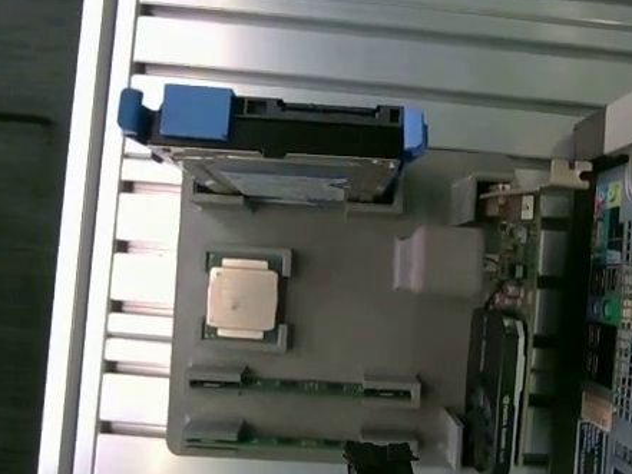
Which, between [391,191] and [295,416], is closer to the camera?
[391,191]

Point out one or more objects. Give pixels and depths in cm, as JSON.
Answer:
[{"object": "ram", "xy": [283, 443], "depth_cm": 35.6}, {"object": "grey holder", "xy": [324, 291], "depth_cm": 36.5}, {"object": "table", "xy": [95, 261], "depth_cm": 38.2}]

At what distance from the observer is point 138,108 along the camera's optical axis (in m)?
0.22

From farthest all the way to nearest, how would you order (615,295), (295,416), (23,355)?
(23,355), (295,416), (615,295)

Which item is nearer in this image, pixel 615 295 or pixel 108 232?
pixel 615 295

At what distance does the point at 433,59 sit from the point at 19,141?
3.805 feet

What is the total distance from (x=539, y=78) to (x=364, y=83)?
0.12 m

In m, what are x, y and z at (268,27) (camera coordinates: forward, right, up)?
(0.387, -0.031, 0.141)

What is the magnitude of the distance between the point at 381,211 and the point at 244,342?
11.9 centimetres

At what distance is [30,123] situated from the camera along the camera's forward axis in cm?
128.1

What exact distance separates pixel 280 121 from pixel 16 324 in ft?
4.02

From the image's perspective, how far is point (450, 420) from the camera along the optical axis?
0.34 metres

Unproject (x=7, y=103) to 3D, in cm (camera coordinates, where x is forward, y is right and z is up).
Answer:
(129.0, -67.9, 29.4)

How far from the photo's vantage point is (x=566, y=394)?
1.160 ft

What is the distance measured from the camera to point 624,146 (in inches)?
11.54

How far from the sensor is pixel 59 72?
4.229 ft

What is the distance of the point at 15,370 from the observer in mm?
1240

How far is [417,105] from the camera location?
381 mm
